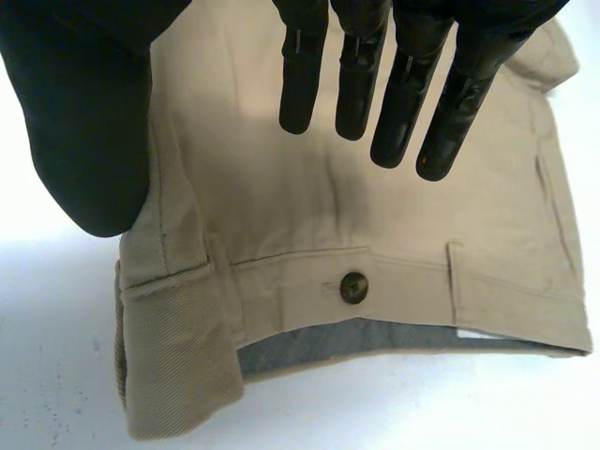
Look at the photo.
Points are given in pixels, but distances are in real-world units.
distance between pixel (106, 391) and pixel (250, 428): 68 mm
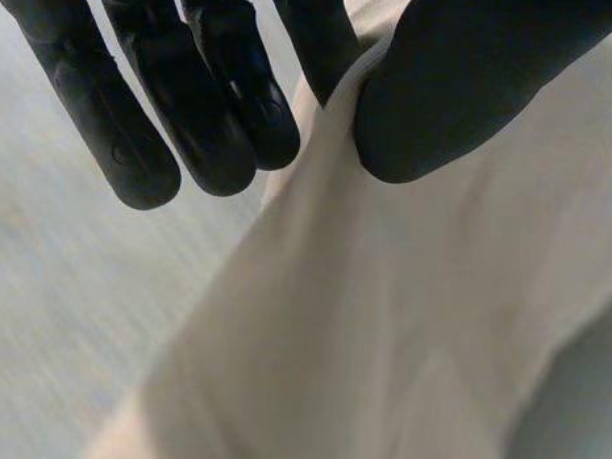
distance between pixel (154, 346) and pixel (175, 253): 116 mm
